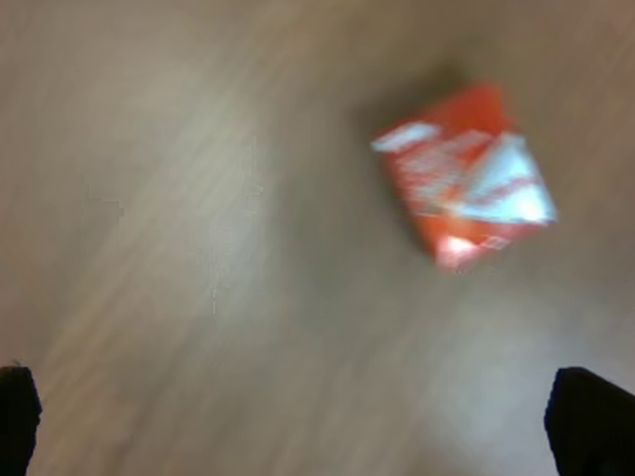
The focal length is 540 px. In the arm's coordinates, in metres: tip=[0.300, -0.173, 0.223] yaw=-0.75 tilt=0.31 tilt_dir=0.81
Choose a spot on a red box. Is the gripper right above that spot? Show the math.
Red box: pixel (452, 151)
Where the gripper would land: (286, 214)
Offset right in the image ≈ 0.090 m
Offset up in the image ≈ 0.040 m
Image right, in the arm's axes = (cos(yaw), sin(yaw)) = (cos(-0.75), sin(-0.75)) = (0.732, -0.682)
Image up, in the arm's axes = (-sin(yaw), cos(yaw)) = (0.682, 0.732)
Move = offset right * image right + offset up * image up = 0.090 * (0.732, -0.682) + 0.040 * (0.682, 0.732) = (0.093, -0.032) m
New position = tip + move = (0.300, -0.173) + (0.093, -0.032) = (0.393, -0.205) m
Distance to move = sqrt(0.093^2 + (-0.032)^2) = 0.098 m
Lined up (within 0.02 m)? 0.098 >= 0.02, so no
